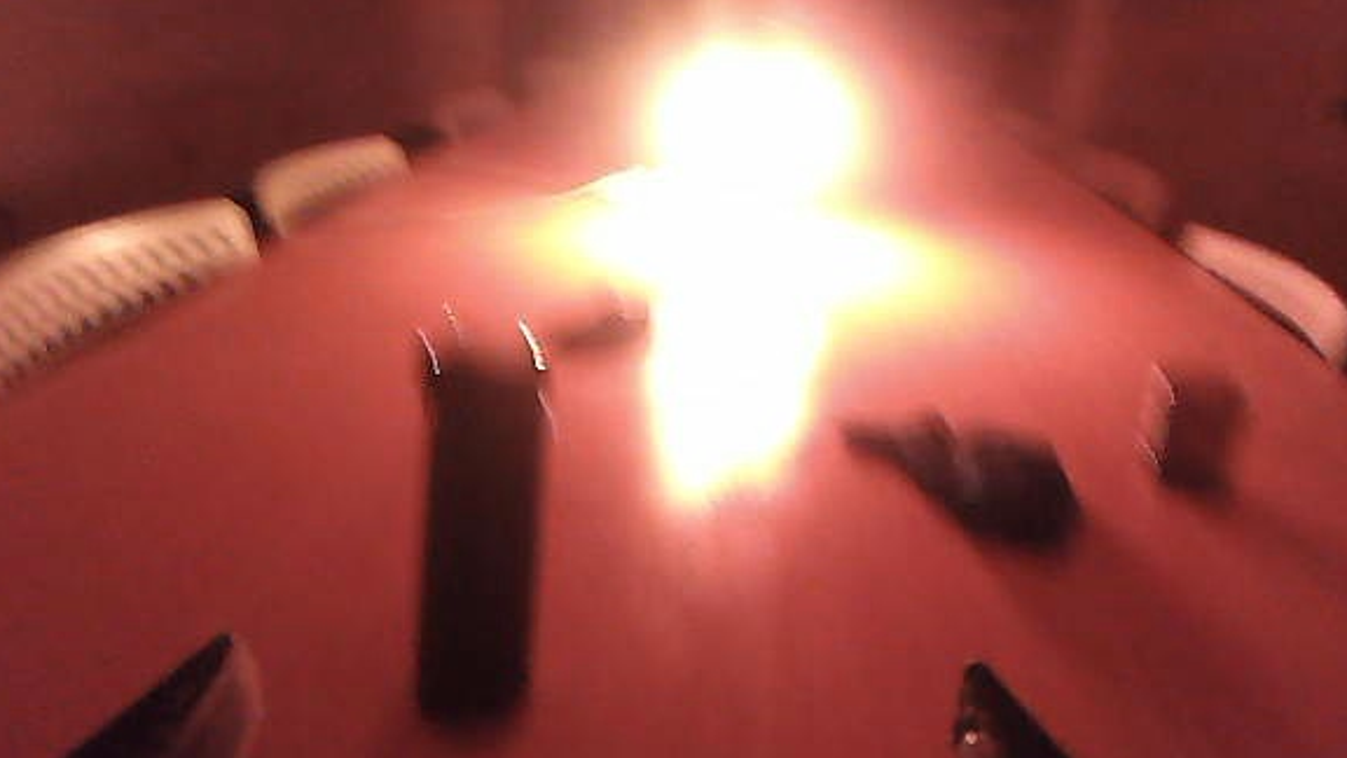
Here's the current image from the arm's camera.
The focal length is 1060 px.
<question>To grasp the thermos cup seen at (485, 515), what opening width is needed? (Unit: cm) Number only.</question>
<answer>6.2</answer>
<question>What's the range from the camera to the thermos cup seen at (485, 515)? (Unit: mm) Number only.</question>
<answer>566</answer>
